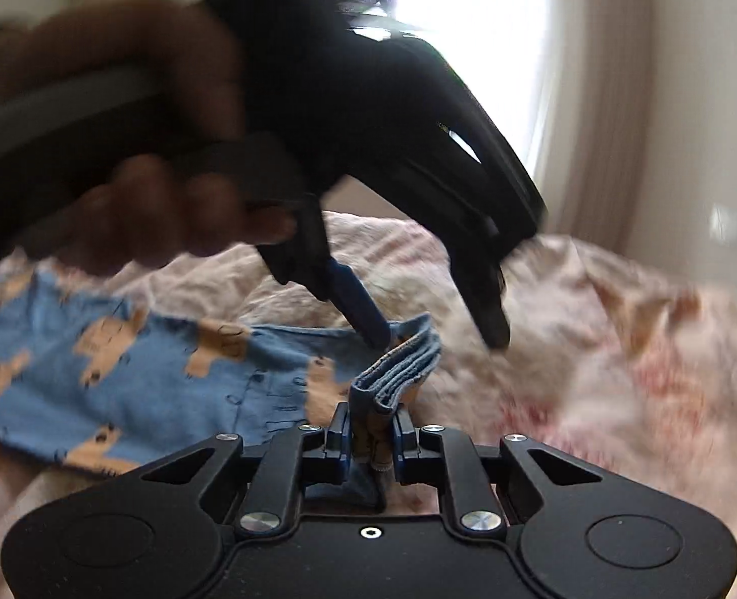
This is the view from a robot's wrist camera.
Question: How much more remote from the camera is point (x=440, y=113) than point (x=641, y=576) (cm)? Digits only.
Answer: 6.3

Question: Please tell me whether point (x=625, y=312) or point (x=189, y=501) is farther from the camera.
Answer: point (x=625, y=312)

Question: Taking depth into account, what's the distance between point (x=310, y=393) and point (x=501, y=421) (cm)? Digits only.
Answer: 11.4

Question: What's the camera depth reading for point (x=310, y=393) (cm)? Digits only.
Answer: 20.9

